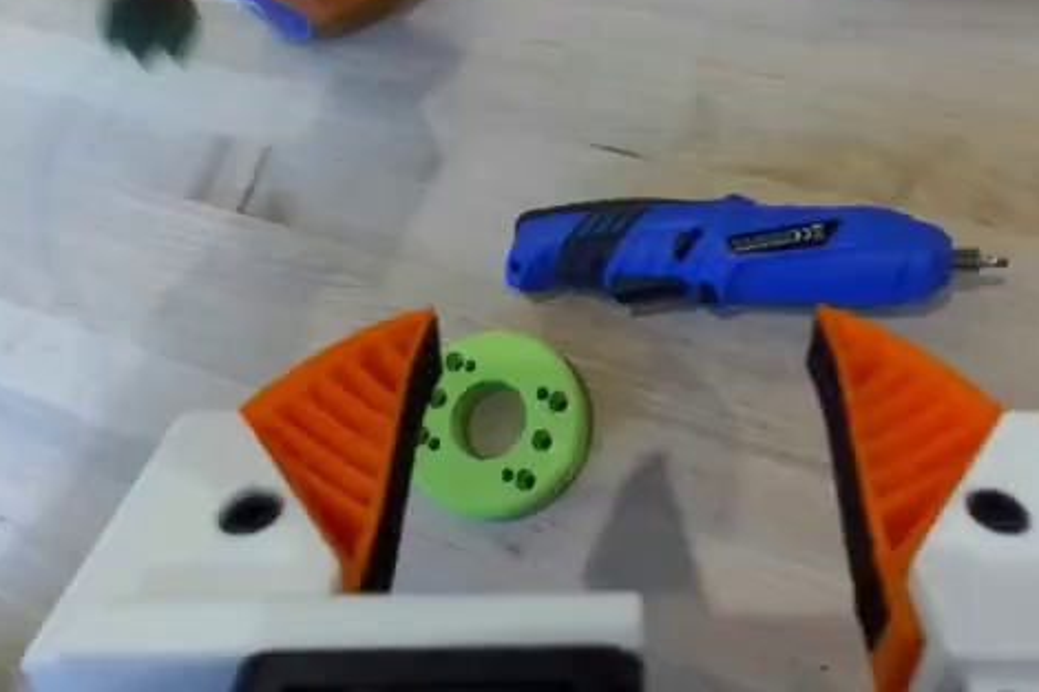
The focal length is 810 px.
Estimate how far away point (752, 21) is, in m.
0.454
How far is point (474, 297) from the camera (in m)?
0.426
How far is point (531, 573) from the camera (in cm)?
37.0
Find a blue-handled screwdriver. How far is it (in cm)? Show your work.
Pixel: (730, 250)
Edges: (514, 246), (989, 256)
Span in the image = √((989 - 514)² + (256 - 246)²) = 475 px
Actual span ≈ 22.1 cm
Depth = focal length · actual span / span in the image = 810 · 22.1 / 475 = 37.7 cm
